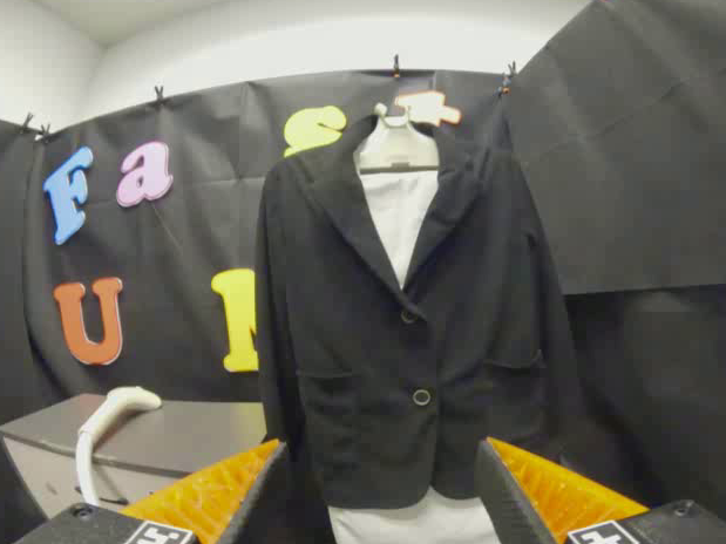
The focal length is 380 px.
- what depth is the grey box at (157,440) at
No need to be exact.
- approximately 48cm
- Which of point (463,538) and point (583,85) is at the front, depth-wise?
- point (463,538)
- Give me the depth of the white padded stand at (413,532). No need to be exact.
- approximately 42cm
- I'd like the distance from the camera to the black jacket at (404,328). No need to be exact.
- approximately 49cm
- Measure how far point (657,414) and point (463,538) are from each other. No need to be exact.
- approximately 44cm
- Estimate the camera's range to point (572,199). No need to be exact.
- approximately 78cm
- How far from the camera would you say point (657,414) is? No need to be exact.
- approximately 49cm
- Where along the depth axis is point (651,391), counting from the camera? No need to be exact.
- approximately 52cm
